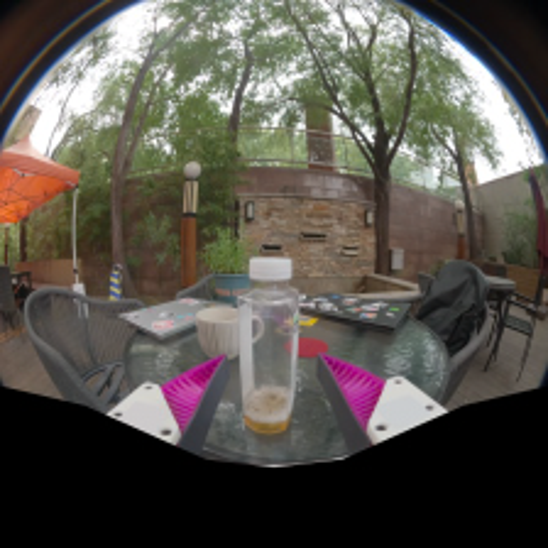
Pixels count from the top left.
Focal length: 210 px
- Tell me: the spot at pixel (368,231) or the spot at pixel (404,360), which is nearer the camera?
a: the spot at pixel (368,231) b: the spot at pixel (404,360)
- b
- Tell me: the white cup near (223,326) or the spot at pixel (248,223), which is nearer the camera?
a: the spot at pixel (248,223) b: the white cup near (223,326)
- b
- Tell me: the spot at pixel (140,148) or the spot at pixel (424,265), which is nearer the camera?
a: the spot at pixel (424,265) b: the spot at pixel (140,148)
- b
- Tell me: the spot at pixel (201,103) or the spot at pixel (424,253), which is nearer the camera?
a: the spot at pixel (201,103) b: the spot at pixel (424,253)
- a
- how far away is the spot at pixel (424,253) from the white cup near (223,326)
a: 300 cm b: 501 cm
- b
